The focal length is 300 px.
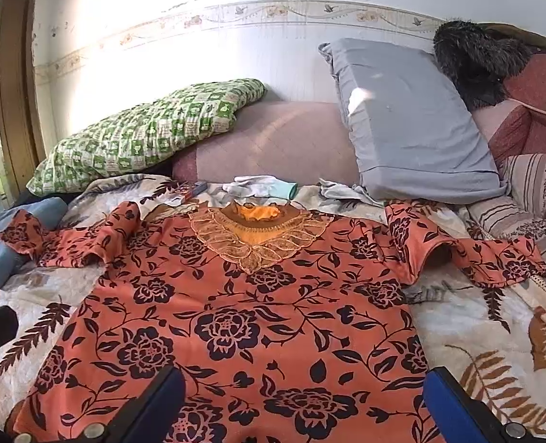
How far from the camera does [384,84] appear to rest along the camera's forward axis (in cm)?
67.0

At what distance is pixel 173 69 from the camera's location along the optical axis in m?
0.96

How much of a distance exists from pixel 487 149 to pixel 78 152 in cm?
106.8

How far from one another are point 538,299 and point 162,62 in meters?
1.28

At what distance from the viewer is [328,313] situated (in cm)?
33.3

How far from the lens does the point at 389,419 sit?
0.20 metres

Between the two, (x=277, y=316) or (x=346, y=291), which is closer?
(x=277, y=316)

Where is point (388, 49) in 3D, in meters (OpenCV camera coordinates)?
(0.325, -0.548, 0.745)

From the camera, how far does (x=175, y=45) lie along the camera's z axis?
913 mm

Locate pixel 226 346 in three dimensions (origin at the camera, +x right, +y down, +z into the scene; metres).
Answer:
(-0.054, 0.138, 0.309)

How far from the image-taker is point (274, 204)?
0.62 m

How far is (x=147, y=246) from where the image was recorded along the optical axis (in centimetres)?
51.1

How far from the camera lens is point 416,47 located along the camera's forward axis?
0.81 metres

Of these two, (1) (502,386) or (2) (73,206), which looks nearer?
(1) (502,386)

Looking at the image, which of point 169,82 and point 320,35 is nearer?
point 320,35

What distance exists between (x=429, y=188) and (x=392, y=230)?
0.18 m

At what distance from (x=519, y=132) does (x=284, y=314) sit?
79.9cm

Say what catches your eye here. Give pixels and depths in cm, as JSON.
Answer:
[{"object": "leaf-print bedspread", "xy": [513, 350], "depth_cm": 27.0}]
